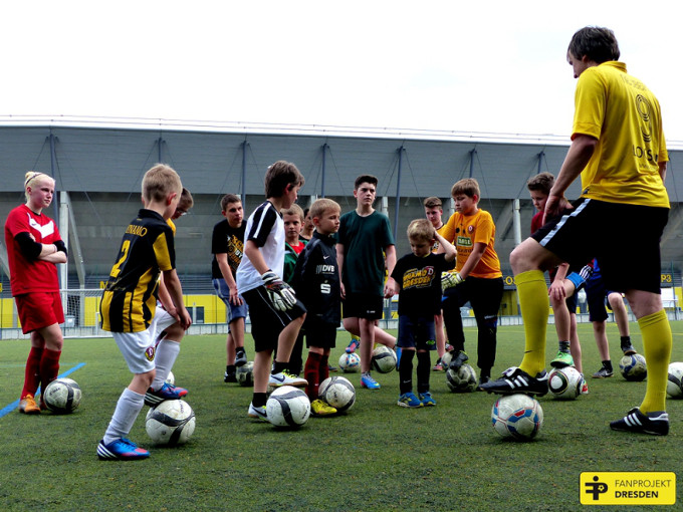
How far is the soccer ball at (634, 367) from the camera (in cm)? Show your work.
Endpoints: (633, 353), (633, 381)
Physical span ≈ 27.5 cm
Apparent span = 381 - 353 = 28 px
Focal length ≈ 620 px
Depth = focal length · physical span / apparent span = 620 · 27.5 / 28 = 608.9 cm
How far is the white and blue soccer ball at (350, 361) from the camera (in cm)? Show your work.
Endpoints: (338, 362), (360, 362)
Physical span ≈ 28.1 cm
Apparent span = 360 - 338 = 22 px
Depth = focal length · physical span / apparent span = 620 · 28.1 / 22 = 791.9 cm
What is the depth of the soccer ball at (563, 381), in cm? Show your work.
Endpoints: (547, 381), (584, 381)
Physical span ≈ 29.4 cm
Apparent span = 584 - 547 = 37 px
Depth = focal length · physical span / apparent span = 620 · 29.4 / 37 = 492.6 cm
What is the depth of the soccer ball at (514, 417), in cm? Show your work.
Endpoints: (491, 417), (543, 417)
Physical span ≈ 28.7 cm
Apparent span = 543 - 491 = 52 px
Depth = focal length · physical span / apparent span = 620 · 28.7 / 52 = 342.2 cm
